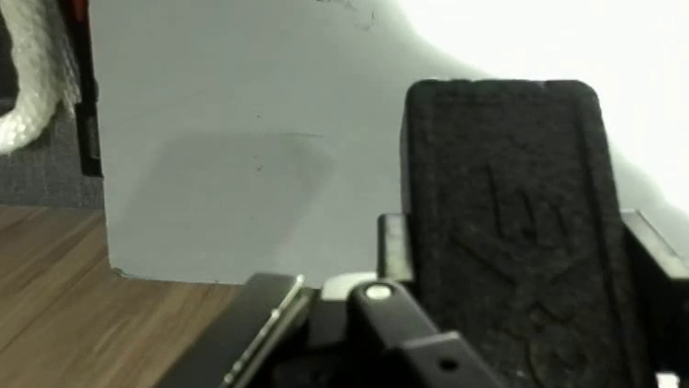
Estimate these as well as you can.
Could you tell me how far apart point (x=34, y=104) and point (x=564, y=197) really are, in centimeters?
About 26.7 centimeters, straight-line.
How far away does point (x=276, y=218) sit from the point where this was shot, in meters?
Its depth is about 0.301 meters.
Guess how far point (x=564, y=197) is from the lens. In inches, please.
That's 6.2 inches.
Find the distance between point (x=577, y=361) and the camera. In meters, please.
Around 0.141 meters.
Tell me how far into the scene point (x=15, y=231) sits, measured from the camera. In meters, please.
1.213 meters from the camera.
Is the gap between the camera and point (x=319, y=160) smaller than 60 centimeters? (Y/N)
Y
